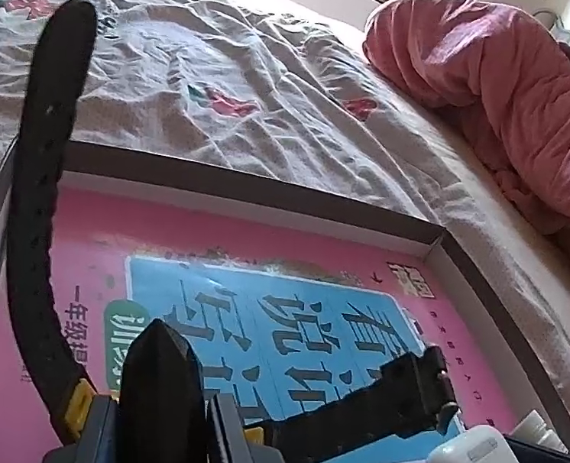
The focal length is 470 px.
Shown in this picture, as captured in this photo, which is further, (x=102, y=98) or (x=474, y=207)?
(x=474, y=207)

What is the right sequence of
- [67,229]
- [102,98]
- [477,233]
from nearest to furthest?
1. [67,229]
2. [102,98]
3. [477,233]

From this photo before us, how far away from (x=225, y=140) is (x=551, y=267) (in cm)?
51.3

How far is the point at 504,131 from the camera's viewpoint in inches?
30.86

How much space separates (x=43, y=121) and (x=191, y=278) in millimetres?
155

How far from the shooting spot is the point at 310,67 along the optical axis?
0.72 metres

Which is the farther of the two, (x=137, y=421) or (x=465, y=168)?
(x=465, y=168)

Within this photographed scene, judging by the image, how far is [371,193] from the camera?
41.6 centimetres

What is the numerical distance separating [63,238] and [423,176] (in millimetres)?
412

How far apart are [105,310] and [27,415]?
61 mm

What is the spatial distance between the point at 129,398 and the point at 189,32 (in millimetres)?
567

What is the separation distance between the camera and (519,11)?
2.490 feet

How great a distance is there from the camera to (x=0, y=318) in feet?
0.49

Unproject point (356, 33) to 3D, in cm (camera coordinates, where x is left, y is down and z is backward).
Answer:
(-25.7, -63.4, -141.2)

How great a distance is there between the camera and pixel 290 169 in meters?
0.37

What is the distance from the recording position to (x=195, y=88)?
1.411ft

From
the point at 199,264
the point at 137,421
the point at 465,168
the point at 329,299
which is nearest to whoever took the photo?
the point at 137,421

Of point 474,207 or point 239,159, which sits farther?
point 474,207

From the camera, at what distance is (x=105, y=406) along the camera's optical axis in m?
0.10

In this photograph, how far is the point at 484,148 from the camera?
855mm

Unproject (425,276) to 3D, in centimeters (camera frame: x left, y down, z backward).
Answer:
(-10.3, 3.0, -33.2)

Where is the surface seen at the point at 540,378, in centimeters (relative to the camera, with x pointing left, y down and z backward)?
(-16.5, 8.2, -25.2)

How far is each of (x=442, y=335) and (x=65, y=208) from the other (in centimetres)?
23.4
